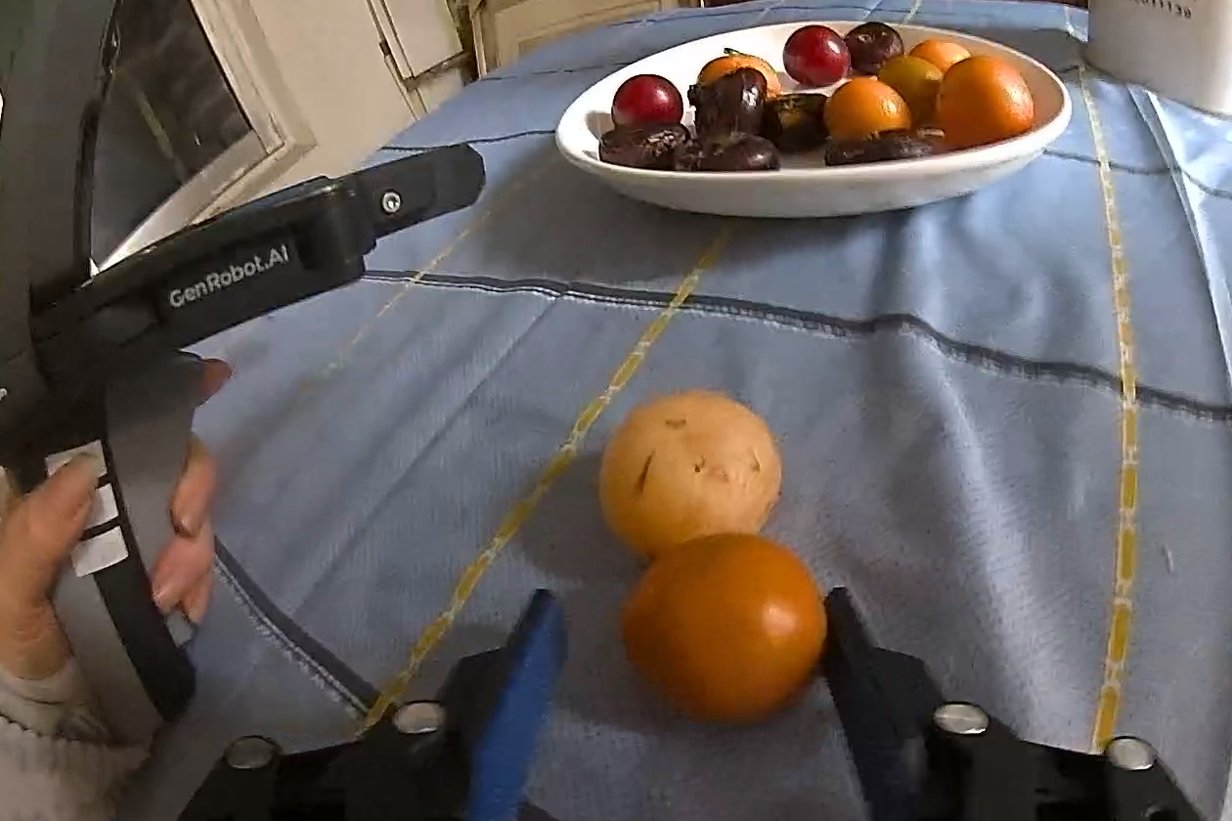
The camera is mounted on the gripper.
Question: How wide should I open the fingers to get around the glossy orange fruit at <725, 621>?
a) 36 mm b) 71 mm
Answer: a) 36 mm

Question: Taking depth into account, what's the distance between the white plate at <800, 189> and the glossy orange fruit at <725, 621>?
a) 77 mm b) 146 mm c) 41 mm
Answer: b) 146 mm

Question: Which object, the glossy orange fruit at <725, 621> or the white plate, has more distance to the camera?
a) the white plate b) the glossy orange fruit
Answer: a) the white plate

